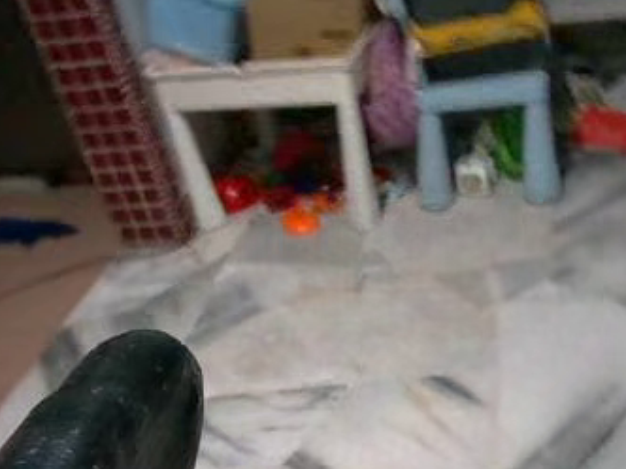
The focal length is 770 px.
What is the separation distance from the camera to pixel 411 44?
160.5cm

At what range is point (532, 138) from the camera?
1.647 meters

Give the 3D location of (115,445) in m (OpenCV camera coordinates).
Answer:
(-0.018, 0.020, 0.072)

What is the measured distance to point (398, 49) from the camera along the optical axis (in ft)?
5.411

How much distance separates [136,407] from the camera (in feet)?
0.259

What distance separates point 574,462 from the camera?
3.561ft

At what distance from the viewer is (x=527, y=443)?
113.3cm

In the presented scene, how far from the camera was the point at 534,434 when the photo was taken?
114.4cm

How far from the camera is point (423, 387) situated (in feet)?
4.191

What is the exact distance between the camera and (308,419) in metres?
1.264
